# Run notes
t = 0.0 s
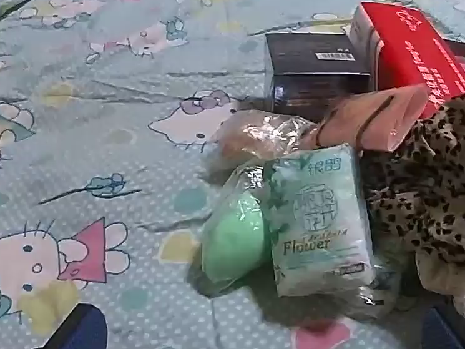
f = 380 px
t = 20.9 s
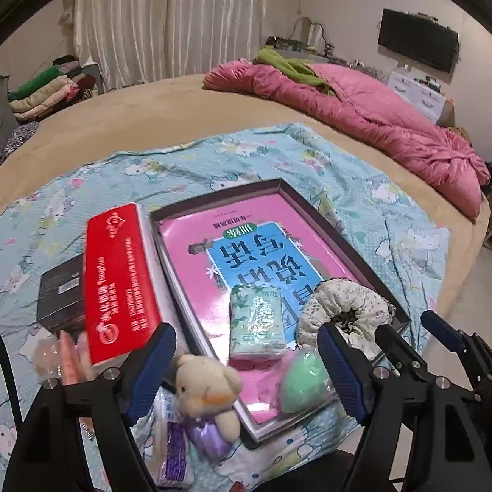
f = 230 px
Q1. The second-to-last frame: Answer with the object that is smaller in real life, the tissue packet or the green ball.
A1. The green ball.

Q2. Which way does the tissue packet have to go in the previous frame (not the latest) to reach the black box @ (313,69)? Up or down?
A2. Up.

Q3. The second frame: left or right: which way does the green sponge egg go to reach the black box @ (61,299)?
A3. Left.

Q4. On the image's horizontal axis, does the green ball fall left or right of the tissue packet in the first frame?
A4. Left.

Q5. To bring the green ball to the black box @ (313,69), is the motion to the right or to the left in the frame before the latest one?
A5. Right.

